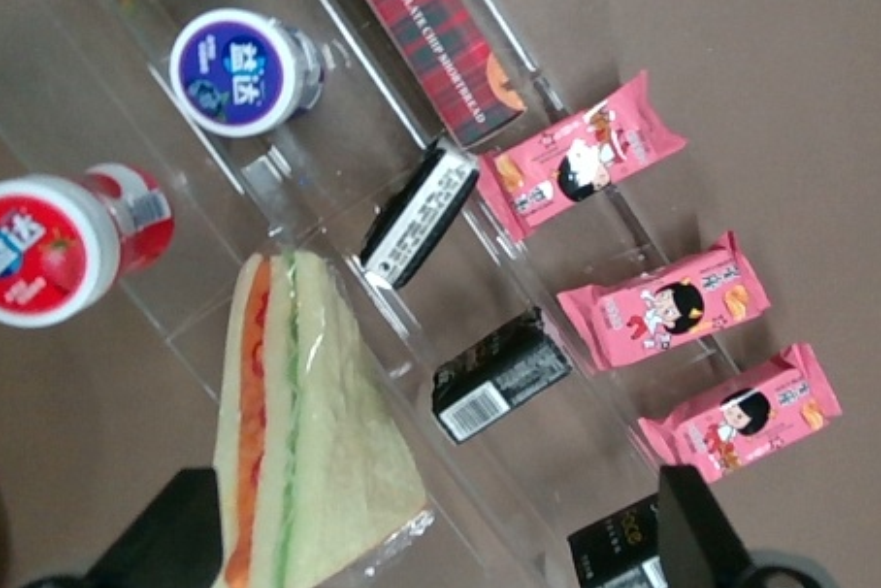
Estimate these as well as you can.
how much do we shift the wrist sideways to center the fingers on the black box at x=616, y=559 right: 7.7 centimeters
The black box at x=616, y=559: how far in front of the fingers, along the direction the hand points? 23.9 centimeters
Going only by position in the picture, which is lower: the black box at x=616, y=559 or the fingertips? the black box at x=616, y=559
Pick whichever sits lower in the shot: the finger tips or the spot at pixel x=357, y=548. the spot at pixel x=357, y=548
